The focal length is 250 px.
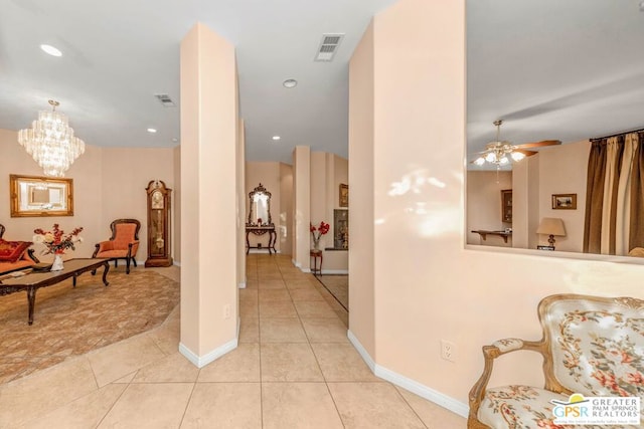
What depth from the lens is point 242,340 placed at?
8.29 feet

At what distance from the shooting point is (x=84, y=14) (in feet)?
6.56

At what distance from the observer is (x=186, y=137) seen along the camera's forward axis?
2.22 meters

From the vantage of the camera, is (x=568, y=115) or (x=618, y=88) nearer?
(x=618, y=88)

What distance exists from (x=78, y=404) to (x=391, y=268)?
7.82ft

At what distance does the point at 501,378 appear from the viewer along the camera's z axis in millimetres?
1525

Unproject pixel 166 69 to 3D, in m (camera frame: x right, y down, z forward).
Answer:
(-1.74, -1.62, 2.75)

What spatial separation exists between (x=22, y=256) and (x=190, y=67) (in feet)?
16.3

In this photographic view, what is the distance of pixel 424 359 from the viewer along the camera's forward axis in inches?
70.7

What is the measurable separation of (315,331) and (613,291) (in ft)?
7.75

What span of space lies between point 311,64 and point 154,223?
5413 millimetres

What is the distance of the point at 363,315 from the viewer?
2.24 meters

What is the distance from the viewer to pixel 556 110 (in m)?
3.66

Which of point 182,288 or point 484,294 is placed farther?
point 182,288

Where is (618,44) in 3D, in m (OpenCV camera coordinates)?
(2.78, -1.59, 2.31)

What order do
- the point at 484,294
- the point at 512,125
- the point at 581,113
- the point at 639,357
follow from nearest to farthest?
the point at 639,357 → the point at 484,294 → the point at 581,113 → the point at 512,125

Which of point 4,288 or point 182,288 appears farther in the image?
point 4,288

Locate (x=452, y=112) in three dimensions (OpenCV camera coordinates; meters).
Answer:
(0.92, -0.72, 1.74)

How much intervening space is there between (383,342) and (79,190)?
7276 millimetres

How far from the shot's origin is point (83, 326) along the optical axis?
9.17ft

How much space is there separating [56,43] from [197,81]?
1546 millimetres

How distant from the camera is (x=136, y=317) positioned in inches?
119

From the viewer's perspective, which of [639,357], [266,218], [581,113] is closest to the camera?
[639,357]
